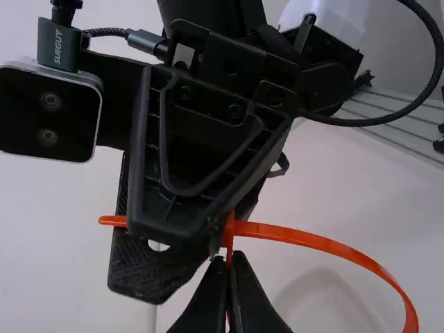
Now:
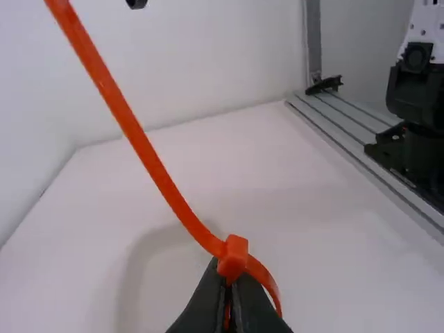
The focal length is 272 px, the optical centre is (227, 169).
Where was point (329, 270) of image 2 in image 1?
out of view
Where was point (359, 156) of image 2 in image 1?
[432, 153]
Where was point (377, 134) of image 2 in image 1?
[438, 126]
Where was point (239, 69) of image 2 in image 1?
hidden
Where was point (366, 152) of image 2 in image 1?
[436, 149]
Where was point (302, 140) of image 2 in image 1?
[363, 151]
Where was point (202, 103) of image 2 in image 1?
hidden
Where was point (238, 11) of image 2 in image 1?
hidden
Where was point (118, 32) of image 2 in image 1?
hidden
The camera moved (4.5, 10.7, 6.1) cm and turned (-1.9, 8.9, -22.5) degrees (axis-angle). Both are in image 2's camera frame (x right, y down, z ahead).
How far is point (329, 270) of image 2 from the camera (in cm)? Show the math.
Match in image 1: out of view, so can't triangulate
Depth by eye ≈ 32.6 cm
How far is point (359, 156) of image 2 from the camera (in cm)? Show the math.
Match in image 1: (432, 153)
Lens distortion: small
With the camera's turn undone = (432, 153) rotated by (1.9, -8.9, 22.5) degrees = (366, 211)
Disparity in y = 211 − 156 = 55 px
Pixels from centre = 211 − 169 = 42 px
Depth = (focal length × move down − pixels from centre × move ahead) / disparity = (272 × 10.7 − 42 × 6.1) / 55 = (2910.4 − 256.2) / 55 = 2654.2 / 55 = 48.3 cm
